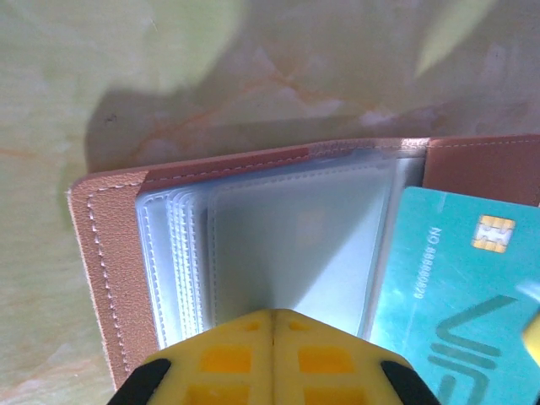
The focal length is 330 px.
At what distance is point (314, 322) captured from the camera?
8.0 cm

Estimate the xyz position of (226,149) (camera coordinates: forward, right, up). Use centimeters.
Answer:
(8.4, -1.1, 1.3)

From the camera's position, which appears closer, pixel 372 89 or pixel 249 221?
pixel 249 221

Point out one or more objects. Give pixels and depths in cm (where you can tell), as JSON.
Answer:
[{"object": "card holder", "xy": [99, 252], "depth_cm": 7.3}, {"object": "teal credit card", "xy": [447, 286]}]

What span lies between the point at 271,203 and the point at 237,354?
0.03 metres

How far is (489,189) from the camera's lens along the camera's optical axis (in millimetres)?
125

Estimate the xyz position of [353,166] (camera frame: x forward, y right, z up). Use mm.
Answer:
(87, 22, 9)

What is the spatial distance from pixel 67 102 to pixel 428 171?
0.10 meters

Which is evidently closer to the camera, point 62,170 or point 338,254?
point 62,170

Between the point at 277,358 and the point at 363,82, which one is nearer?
the point at 277,358

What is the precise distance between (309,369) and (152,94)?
0.07 metres

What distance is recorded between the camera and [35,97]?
61mm

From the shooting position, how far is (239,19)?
0.243 ft

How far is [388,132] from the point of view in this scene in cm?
11.0

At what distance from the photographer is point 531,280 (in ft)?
0.28

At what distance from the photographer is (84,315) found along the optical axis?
82mm

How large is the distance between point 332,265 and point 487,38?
0.10 m

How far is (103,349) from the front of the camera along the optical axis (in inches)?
3.45
